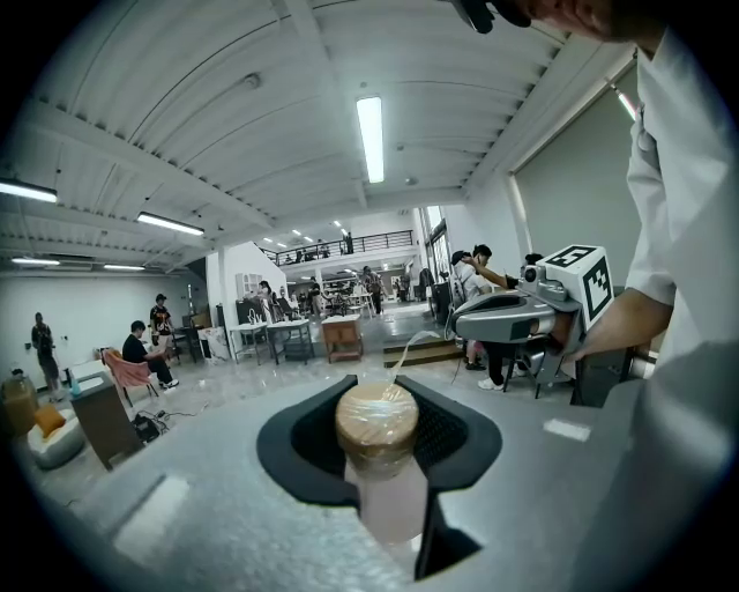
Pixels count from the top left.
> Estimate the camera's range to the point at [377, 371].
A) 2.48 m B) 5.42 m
A
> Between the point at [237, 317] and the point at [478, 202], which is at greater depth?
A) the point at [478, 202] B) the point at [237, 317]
B
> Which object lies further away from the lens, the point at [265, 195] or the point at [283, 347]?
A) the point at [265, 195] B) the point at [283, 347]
B
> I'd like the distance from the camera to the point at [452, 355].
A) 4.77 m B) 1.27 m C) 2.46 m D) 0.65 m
C
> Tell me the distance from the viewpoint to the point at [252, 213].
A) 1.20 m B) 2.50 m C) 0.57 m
B
